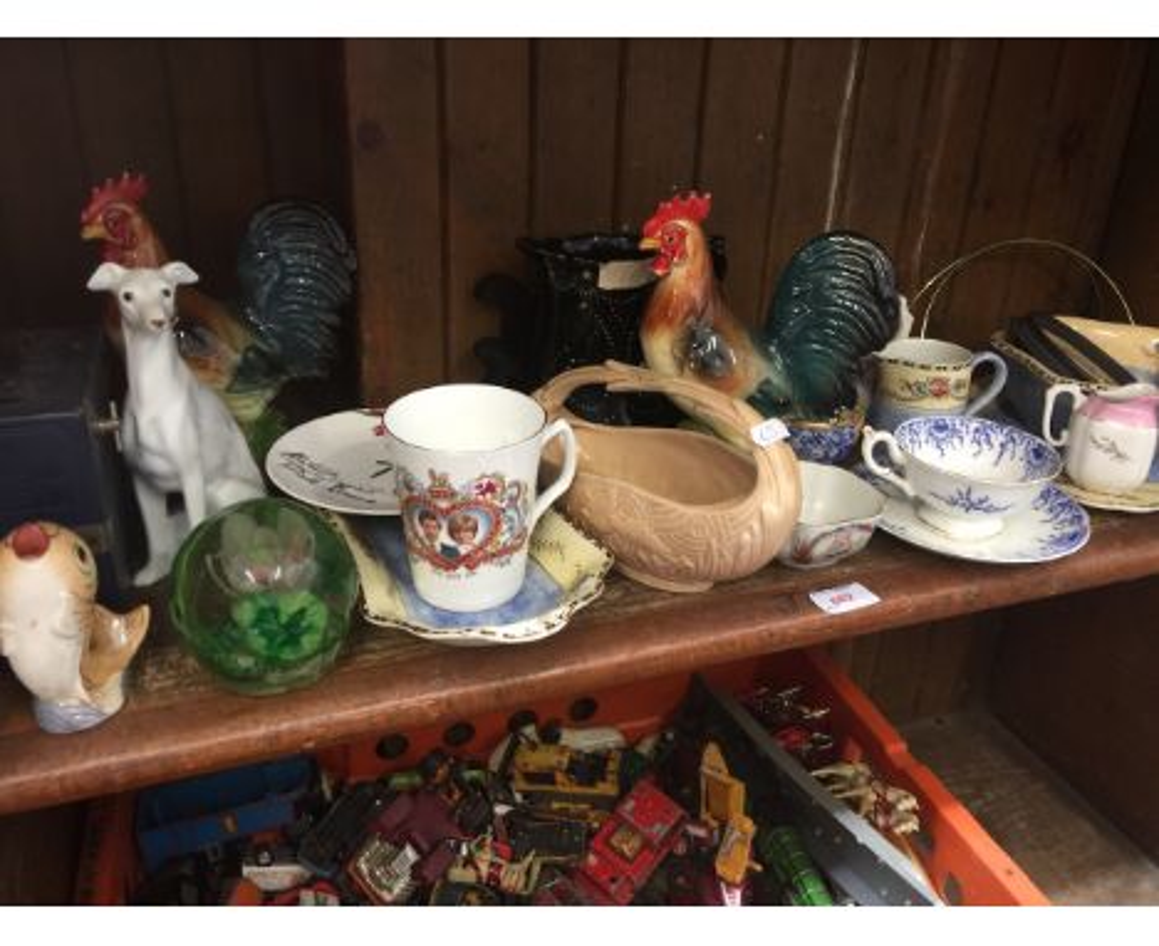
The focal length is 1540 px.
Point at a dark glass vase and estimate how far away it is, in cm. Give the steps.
Location: (575, 320)
Endpoints: (546, 238), (612, 422)
Size in pixels = √((612 − 546)² + (422 − 238)²) = 195 px
Physical size ≈ 11.3 cm
Depth = focal length × physical size ÷ size in pixels = 1540 × 11.3 ÷ 195 = 89.2 cm
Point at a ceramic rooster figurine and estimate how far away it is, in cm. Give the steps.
Location: (268, 293)
Endpoints: (82, 211), (335, 342)
Size in pixels = √((335 − 82)² + (342 − 211)²) = 285 px
Physical size ≈ 16.0 cm
Depth = focal length × physical size ÷ size in pixels = 1540 × 16.0 ÷ 285 = 86.5 cm
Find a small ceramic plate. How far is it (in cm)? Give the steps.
Location: (508, 622)
Endpoints: (362, 585), (603, 585)
Size in pixels = 603 − 362 = 241 px
Physical size ≈ 12.5 cm
Depth = focal length × physical size ÷ size in pixels = 1540 × 12.5 ÷ 241 = 79.9 cm
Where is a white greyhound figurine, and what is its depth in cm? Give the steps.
Location: (172, 417)
Endpoints: (139, 268), (167, 573)
Size in pixels = √((167 − 139)² + (573 − 268)²) = 306 px
Physical size ≈ 15.7 cm
Depth = focal length × physical size ÷ size in pixels = 1540 × 15.7 ÷ 306 = 79.0 cm
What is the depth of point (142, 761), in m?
0.72
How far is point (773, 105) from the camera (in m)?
0.97
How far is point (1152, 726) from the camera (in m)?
1.21
